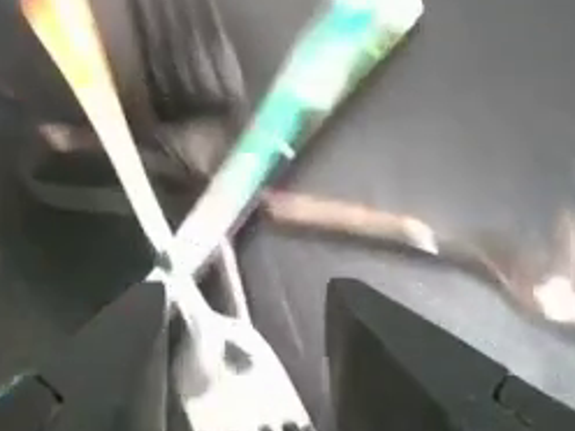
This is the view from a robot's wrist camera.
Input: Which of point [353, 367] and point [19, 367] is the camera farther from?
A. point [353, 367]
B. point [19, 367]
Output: B.
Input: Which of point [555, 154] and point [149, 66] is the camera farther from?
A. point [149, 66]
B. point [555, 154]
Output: A.
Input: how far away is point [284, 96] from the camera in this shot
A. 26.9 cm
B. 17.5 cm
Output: B.
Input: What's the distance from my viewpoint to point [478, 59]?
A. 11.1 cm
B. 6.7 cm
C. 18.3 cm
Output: C.
